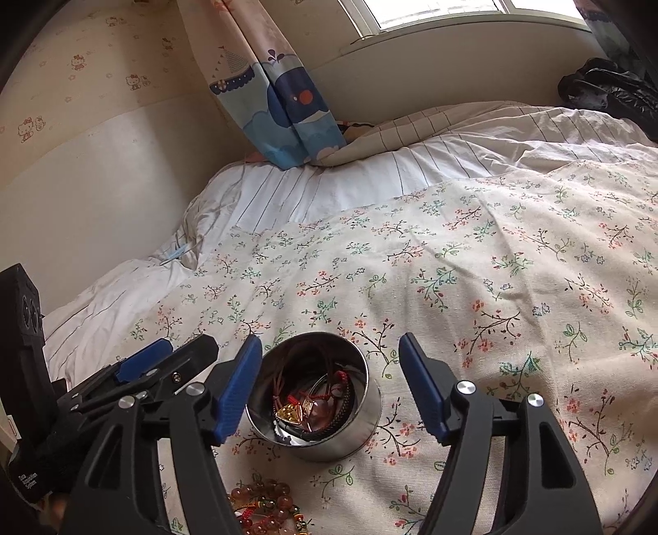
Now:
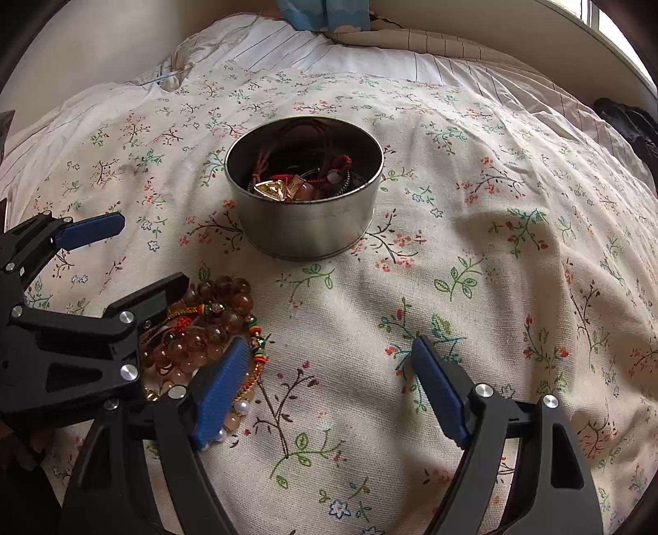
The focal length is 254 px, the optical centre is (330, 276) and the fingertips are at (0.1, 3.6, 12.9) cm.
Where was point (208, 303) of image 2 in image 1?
[262, 499]
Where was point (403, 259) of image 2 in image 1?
[407, 450]
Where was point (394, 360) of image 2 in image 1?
[402, 529]
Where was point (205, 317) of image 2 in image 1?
[261, 508]
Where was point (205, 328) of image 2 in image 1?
[263, 516]
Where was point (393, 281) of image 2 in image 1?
[398, 473]
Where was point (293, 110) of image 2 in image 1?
[297, 296]
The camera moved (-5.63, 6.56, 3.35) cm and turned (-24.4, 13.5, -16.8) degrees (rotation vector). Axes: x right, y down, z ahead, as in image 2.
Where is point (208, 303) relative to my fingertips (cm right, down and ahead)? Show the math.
Match in image 1: (262, 499)
Lens distortion: too large to triangulate
Depth ≈ 13.2 cm
Right of the camera ≈ -6.9 cm
Down from the camera ≈ 1.5 cm
From the fingertips = (right, down, depth) - fingertips = (-6.9, 1.5, 13.2) - (0.1, 3.6, 12.9) = (-7.0, -2.1, 0.3) cm
Between the fingers? no
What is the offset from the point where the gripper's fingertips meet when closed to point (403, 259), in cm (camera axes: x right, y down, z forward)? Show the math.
Match in image 1: (407, 450)
Lens distortion: significant, but it mostly cancels in the depth
Corrected for the turn = (407, 450) rotated by (24.4, -13.5, 16.8) degrees = (308, 323)
Shift in x = 308 - 403 = -95 px
Pixels from centre = 308 - 330 = -22 px
Depth = (focal length × move right - pixels from centre × move ahead) / shift = (254 × (-5.63) - (-22) × 3.35) / (-95) = (-1430.02 - (-73.7)) / (-95) = -1356.32 / (-95) = 14.3 cm
Right of the camera = (x - centre x) × depth / focal length = (403 - 330) × 14.3 / 254 = 4.1 cm
Down from the camera = (y - centre y) × depth / focal length = (259 - 276) × 14.3 / 254 = -1.0 cm
From the fingertips = (right, down, depth) - fingertips = (4.1, -1.0, 14.3) - (0.1, 3.6, 12.9) = (4.0, -4.6, 1.4) cm
Between the fingers? no
